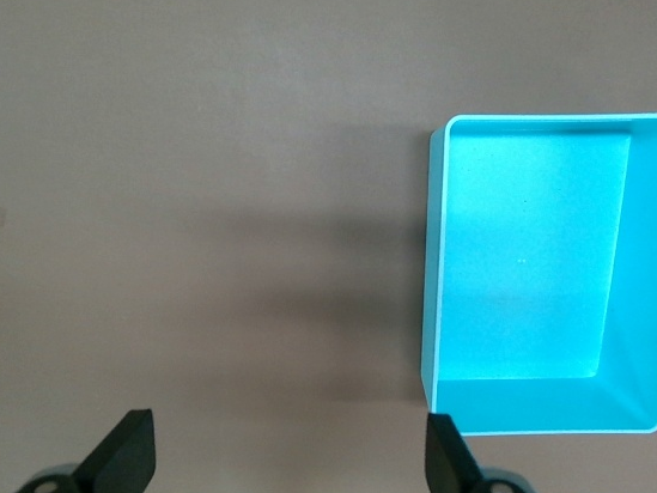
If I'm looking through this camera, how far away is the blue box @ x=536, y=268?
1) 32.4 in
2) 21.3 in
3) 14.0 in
2)

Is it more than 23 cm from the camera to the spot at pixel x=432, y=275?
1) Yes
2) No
1)

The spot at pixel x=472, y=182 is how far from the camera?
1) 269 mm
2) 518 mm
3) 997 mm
2)

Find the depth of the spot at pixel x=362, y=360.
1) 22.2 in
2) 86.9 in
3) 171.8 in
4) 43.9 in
1)

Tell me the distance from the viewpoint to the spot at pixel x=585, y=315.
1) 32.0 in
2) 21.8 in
2)

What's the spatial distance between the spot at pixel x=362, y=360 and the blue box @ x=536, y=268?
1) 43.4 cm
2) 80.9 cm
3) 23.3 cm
3)

